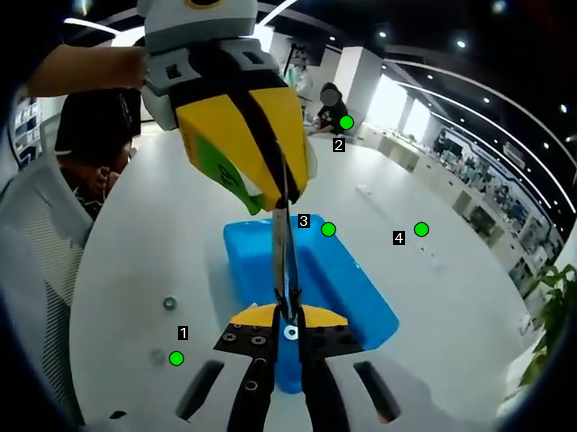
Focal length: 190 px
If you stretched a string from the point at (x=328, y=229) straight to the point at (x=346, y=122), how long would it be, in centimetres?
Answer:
It comes to 239.1 cm.
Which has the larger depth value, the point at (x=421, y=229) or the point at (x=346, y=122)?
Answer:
The point at (x=346, y=122) is deeper.
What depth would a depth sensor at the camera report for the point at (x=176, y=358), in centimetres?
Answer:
11.5 cm, roughly.
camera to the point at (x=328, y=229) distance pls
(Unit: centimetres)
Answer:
Roughly 22.6 cm from the viewpoint.
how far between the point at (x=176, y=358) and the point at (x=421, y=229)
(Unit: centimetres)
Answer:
Straight line: 53.2 cm.
